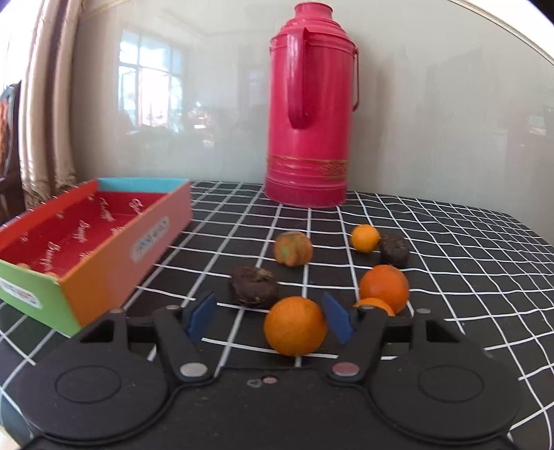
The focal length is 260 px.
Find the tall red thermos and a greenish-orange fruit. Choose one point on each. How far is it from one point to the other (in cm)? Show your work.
Tall red thermos: at (312, 107), depth: about 33.5 cm
Greenish-orange fruit: at (293, 248), depth: about 23.6 cm
Offset in the image plane: about 20.0 cm
Depth offset = 33.5 - 23.6 = 9.9 cm
Straight-line distance = sqrt(offset in the image plane^2 + depth offset^2) = sqrt(20.0^2 + 9.9^2) = 22.3 cm
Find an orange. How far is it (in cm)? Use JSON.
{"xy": [295, 325], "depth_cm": 13.8}
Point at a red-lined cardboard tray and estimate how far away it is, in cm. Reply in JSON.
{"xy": [114, 256], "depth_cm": 16.5}
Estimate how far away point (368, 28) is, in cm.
37.6
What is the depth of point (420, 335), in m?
0.066
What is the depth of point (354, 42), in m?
0.396
